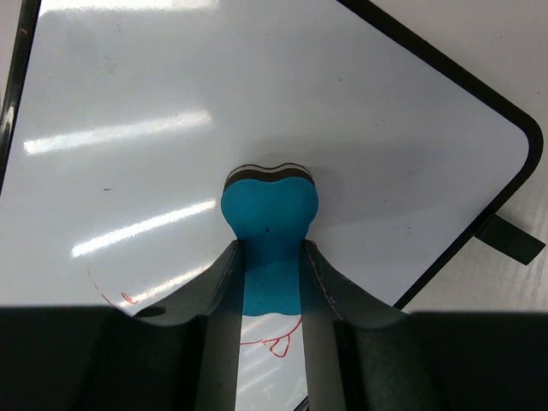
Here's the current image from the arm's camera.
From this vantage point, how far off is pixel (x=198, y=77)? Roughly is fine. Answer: Approx. 14 centimeters.
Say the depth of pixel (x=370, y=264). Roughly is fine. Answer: Approx. 18 centimeters.
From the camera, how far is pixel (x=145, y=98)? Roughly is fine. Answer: Approx. 14 centimeters.
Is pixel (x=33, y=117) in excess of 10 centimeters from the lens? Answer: Yes.
